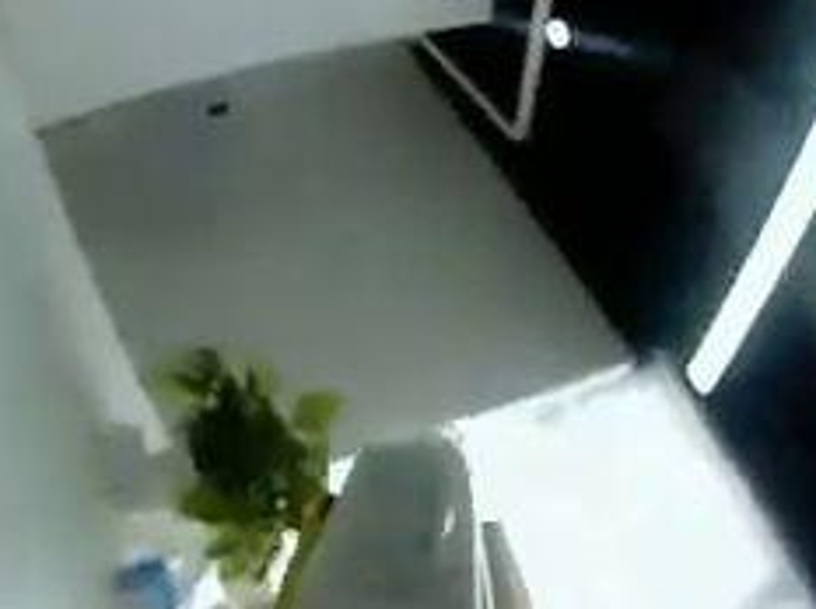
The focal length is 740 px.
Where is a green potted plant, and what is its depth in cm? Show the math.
Pixel: (253, 453)
Endpoints: (223, 574), (251, 366)
Apparent span = sqrt((251 - 223)^2 + (574 - 366)^2) = 210 px
True span: about 35.0 cm
Distance from the camera = focal length * true span / apparent span = 740 * 35.0 / 210 = 123.3 cm
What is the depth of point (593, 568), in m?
2.47
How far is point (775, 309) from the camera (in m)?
2.41
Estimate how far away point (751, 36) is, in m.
2.20
